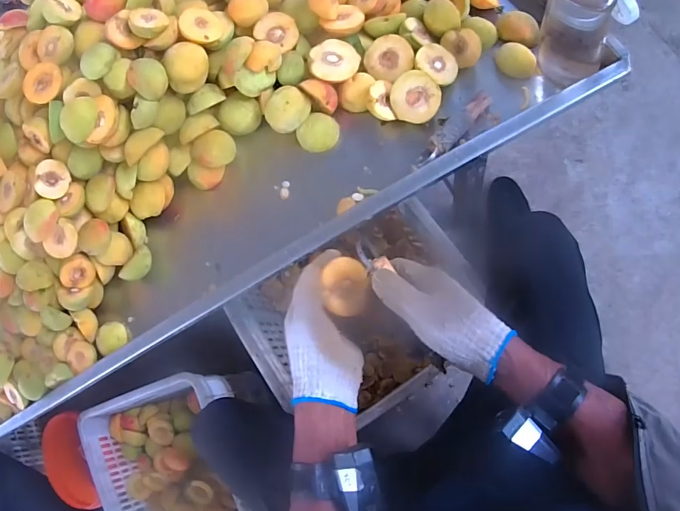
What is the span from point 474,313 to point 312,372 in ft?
0.513

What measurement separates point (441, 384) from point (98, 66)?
2.824ft

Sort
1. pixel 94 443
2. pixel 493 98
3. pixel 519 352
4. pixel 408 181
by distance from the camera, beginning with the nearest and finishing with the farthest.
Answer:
pixel 519 352 < pixel 408 181 < pixel 493 98 < pixel 94 443

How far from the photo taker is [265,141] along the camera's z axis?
64.5cm

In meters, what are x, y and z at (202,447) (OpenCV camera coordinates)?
(-0.183, 0.257, 0.526)

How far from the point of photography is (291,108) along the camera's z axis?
573 mm

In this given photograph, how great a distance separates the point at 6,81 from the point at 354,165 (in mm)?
563

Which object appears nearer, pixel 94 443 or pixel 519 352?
pixel 519 352

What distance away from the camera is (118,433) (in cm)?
86.9

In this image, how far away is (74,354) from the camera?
0.625m

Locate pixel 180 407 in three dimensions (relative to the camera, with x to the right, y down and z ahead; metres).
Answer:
(-0.343, 0.326, 0.861)

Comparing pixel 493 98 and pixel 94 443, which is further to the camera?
pixel 94 443

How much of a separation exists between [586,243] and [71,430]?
1.302m

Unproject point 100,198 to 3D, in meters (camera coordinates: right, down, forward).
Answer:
(-0.362, -0.089, 0.590)

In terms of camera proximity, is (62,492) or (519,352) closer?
(519,352)

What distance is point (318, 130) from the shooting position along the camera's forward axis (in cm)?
58.4

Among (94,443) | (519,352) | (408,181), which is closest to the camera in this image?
(519,352)

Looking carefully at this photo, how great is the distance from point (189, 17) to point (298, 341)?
0.464 metres

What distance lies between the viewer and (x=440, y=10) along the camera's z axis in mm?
530

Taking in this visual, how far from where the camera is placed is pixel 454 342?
0.376 metres

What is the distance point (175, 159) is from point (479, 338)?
1.668 feet

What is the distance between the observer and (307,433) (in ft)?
1.286

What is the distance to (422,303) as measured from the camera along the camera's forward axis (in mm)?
390
